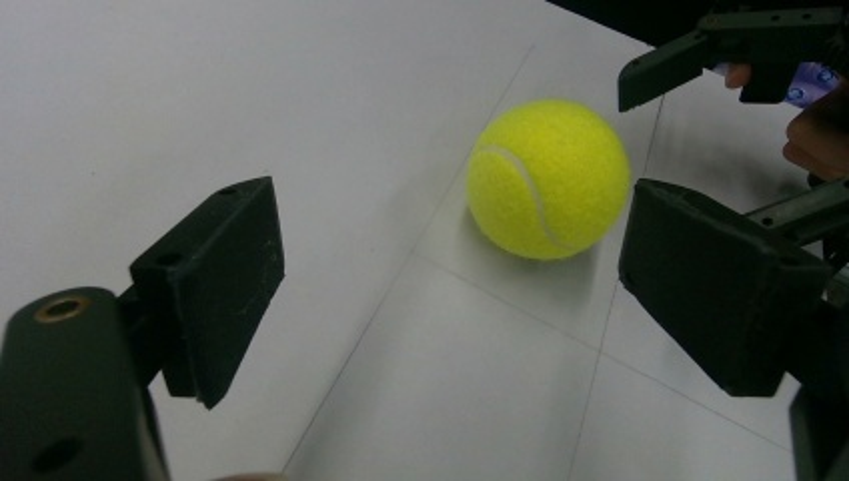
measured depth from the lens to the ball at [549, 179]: 15.5 centimeters.
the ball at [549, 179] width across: 6.2 centimeters.
